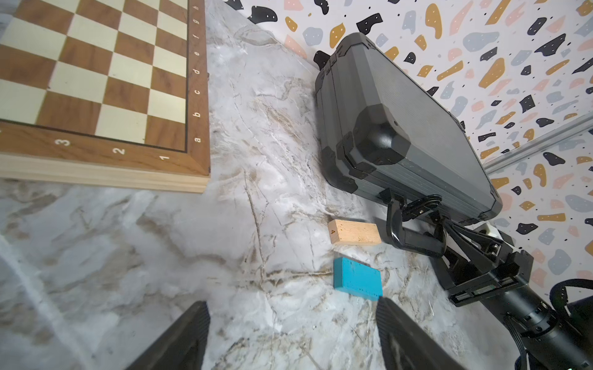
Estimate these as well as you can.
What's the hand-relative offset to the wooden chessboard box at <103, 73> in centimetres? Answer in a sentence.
I can touch the wooden chessboard box with my fingertips by moving 13.7 centimetres left, 9.3 centimetres up and 11.0 centimetres forward.

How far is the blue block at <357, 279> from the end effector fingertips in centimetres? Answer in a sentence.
The blue block at <357, 279> is located 14.7 centimetres from the end effector's fingertips.

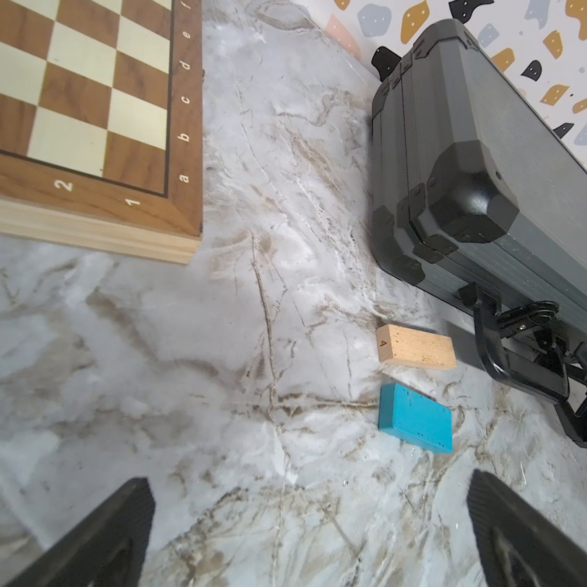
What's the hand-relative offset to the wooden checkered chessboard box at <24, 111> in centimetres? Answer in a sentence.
I can touch the wooden checkered chessboard box with my fingertips by moving 11.9 centimetres left, 9.4 centimetres up and 9.4 centimetres forward.

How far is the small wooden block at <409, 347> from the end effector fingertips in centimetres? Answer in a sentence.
The small wooden block at <409, 347> is located 17.1 centimetres from the end effector's fingertips.

